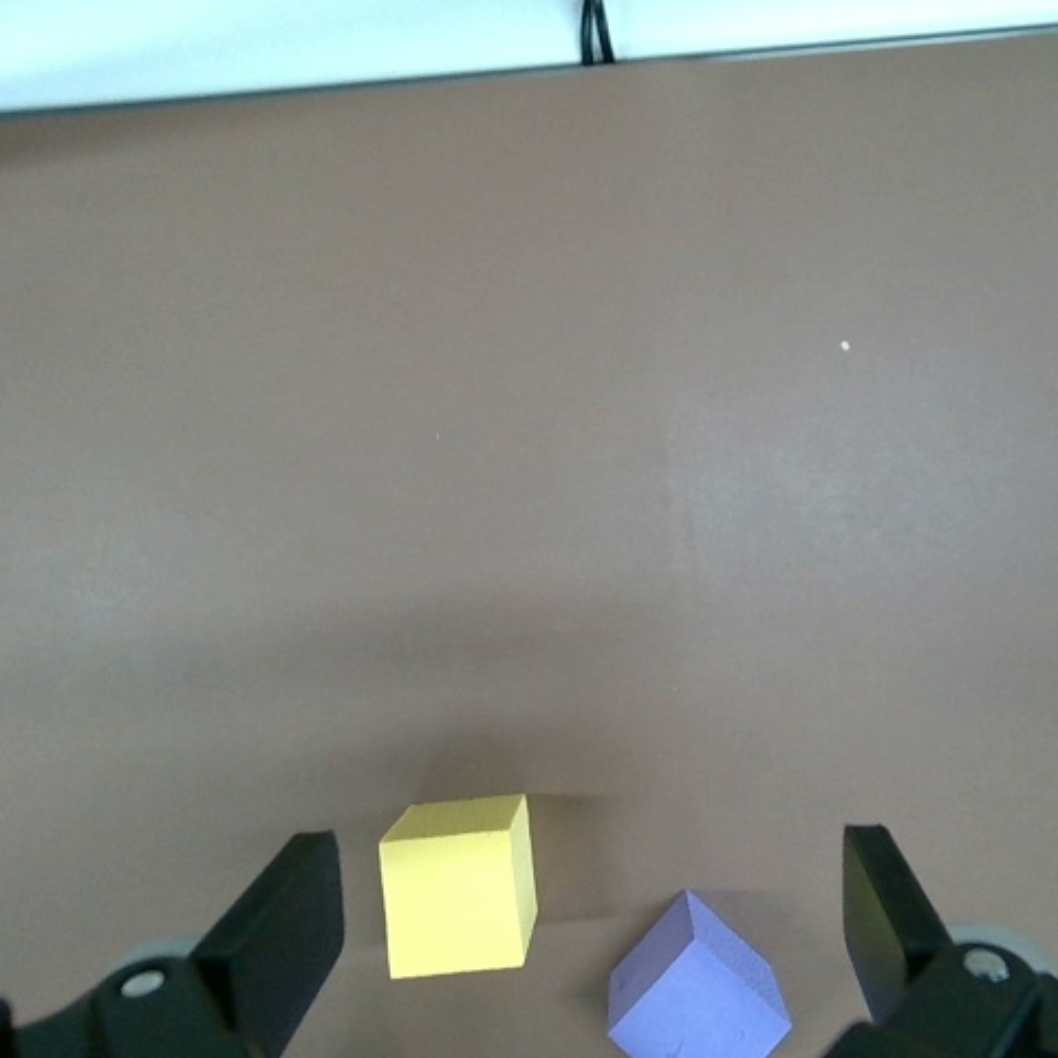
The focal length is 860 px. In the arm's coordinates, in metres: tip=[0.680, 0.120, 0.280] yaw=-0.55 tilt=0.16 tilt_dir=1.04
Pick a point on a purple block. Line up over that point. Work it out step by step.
Purple block: at (695, 992)
Where the gripper would land: (625, 671)
Error right in the image ≈ 0.031 m
Error up in the image ≈ -0.138 m
Image right, in the arm's axes = (cos(yaw), sin(yaw)) = (cos(-0.55), sin(-0.55)) = (0.853, -0.523)
Image up, in the arm's axes = (-sin(yaw), cos(yaw)) = (0.523, 0.853)
Move = error right * image right + error up * image up = 0.031 * (0.853, -0.523) + (-0.138) * (0.523, 0.853) = (-0.046, -0.134) m
Goal = tip + move = (0.680, 0.120) + (-0.046, -0.134) = (0.634, -0.014) m
Distance to move = sqrt((-0.046)^2 + (-0.134)^2) = 0.142 m
Already lined up (within 0.02 m)? 0.142 >= 0.02, so no
